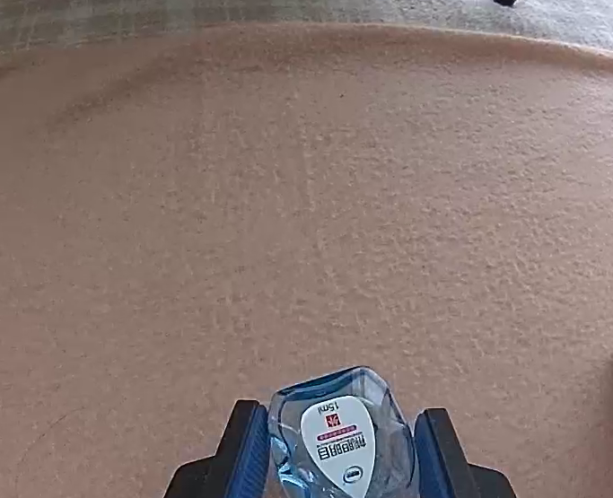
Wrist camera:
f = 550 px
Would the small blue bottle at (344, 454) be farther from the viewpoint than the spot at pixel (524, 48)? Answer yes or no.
no
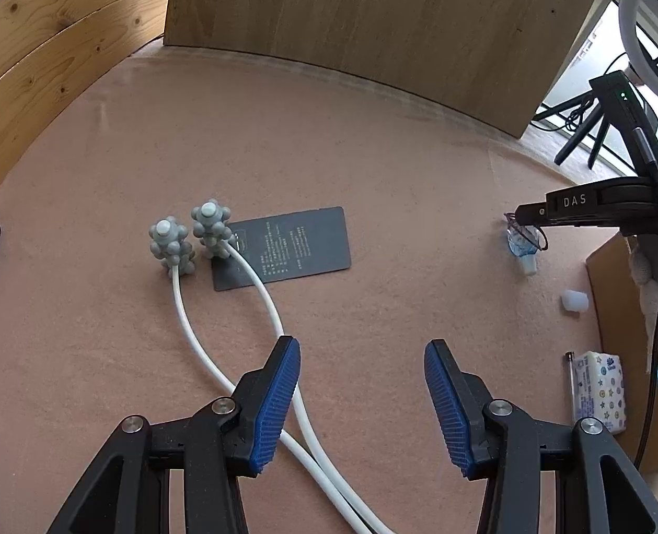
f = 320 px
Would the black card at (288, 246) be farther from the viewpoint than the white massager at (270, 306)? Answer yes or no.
yes
